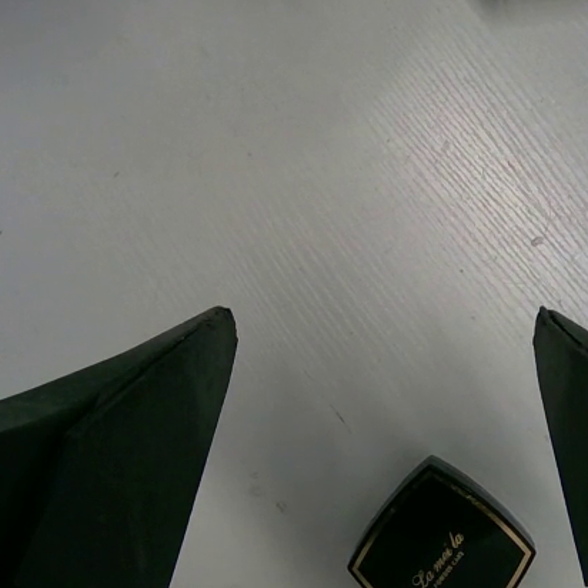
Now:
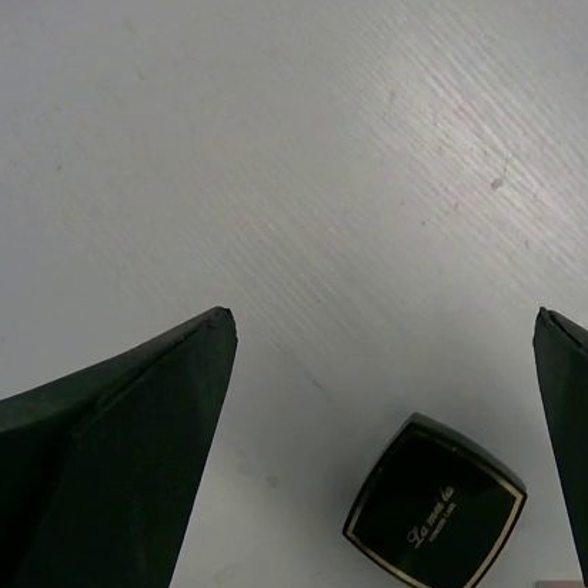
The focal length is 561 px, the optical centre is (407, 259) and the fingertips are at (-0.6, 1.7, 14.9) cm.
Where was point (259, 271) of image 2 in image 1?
[295, 298]
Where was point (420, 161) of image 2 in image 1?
[465, 211]
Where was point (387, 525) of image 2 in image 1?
[393, 566]
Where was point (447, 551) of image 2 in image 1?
out of view
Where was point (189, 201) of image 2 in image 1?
[237, 222]
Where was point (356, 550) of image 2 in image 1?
[359, 587]
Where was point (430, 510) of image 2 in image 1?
[438, 555]
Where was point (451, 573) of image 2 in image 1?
out of view
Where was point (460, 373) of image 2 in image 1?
[480, 421]
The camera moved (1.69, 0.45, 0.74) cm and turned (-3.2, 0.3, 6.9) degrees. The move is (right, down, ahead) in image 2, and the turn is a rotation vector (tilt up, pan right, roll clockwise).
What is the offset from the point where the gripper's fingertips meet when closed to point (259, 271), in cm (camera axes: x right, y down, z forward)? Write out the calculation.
In image 1: (295, 298)
Lens distortion: small
With the camera's turn undone = (295, 298) rotated by (3.2, -0.3, -6.9) degrees = (296, 280)
Shift in x = 296 - 259 = 37 px
Pixels from centre = 296 - 407 = -111 px
Depth = (focal length * move right - pixels from centre * move ahead) / shift = (561 * 1.69 - (-111) * 0.74) / 37 = (948.09 - (-82.14)) / 37 = 1030.23 / 37 = 27.8 cm
Right of the camera = (x - centre x) * depth / focal length = (259 - 407) * 27.8 / 561 = -7.3 cm
Down from the camera = (y - centre y) * depth / focal length = (271 - 259) * 27.8 / 561 = 0.6 cm
Offset = (right, down, depth) - fingertips = (-7.3, 0.6, 27.8) - (-0.6, 1.7, 14.9) = (-6.7, -1.1, 12.9) cm
If I closed now, would that point be between the fingertips? no
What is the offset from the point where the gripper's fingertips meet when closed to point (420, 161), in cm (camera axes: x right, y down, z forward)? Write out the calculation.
In image 1: (465, 211)
Lens distortion: small
With the camera's turn undone = (465, 211) rotated by (3.2, -0.3, -6.9) degrees = (454, 173)
Shift in x = 454 - 420 = 34 px
Pixels from centre = 454 - 407 = 47 px
Depth = (focal length * move right - pixels from centre * move ahead) / shift = (561 * 1.69 - 47 * 0.74) / 34 = (948.09 - 34.78) / 34 = 913.31 / 34 = 26.9 cm
Right of the camera = (x - centre x) * depth / focal length = (420 - 407) * 26.9 / 561 = 0.6 cm
Down from the camera = (y - centre y) * depth / focal length = (161 - 259) * 26.9 / 561 = -4.7 cm
Offset = (right, down, depth) - fingertips = (0.6, -4.7, 26.9) - (-0.6, 1.7, 14.9) = (1.2, -6.4, 12.0) cm
If I closed now, would that point be between the fingertips? no
